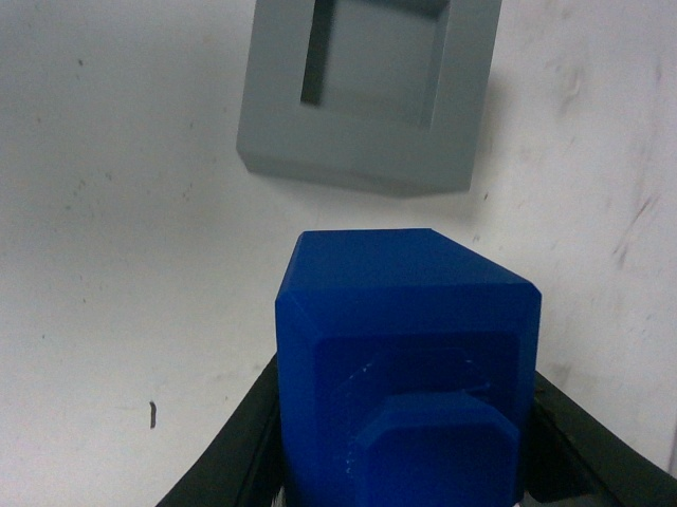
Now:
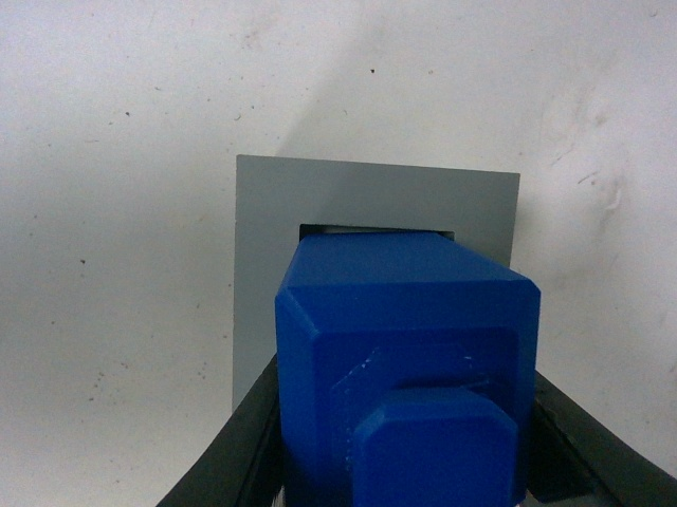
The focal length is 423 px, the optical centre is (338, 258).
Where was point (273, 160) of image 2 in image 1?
out of view
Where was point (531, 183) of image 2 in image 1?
[505, 60]
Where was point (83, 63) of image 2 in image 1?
out of view
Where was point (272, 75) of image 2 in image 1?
out of view
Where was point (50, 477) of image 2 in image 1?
[10, 288]
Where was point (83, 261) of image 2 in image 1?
[80, 61]
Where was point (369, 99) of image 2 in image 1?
out of view
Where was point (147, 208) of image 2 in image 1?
[154, 20]
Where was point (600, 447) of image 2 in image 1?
on the gripper
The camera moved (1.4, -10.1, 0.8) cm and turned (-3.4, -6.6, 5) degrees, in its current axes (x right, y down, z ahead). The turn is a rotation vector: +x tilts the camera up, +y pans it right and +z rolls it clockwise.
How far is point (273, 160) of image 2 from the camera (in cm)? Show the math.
Same point in image 1: out of view, so can't triangulate
Depth by eye ~ 13.1 cm
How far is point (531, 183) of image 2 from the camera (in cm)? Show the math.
Same point in image 1: (505, 60)
Lens distortion: small
With the camera's turn undone = (505, 60) rotated by (3.4, 6.6, -5) degrees = (550, -1)
Shift in y = -1 - 183 = -184 px
Pixels from centre = -1 - 258 = -259 px
Depth = (focal length * move down - pixels from centre * move ahead) / shift = (423 * (-10.1) - (-259) * 0.8) / (-184) = (-4272.3 - (-207.2)) / (-184) = -4065.1 / (-184) = 22.1 cm
